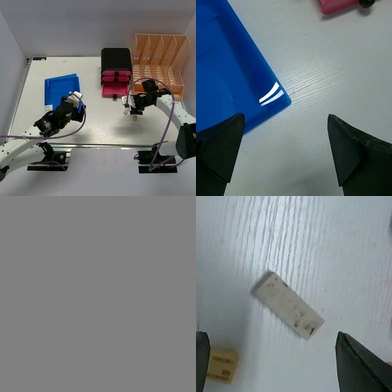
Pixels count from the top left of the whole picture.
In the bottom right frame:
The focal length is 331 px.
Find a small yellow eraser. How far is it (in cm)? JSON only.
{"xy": [220, 364], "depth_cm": 23.0}
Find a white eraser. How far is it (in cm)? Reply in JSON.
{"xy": [287, 304], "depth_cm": 23.5}
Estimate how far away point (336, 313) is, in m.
0.256
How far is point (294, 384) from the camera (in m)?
0.259
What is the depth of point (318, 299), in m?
0.250
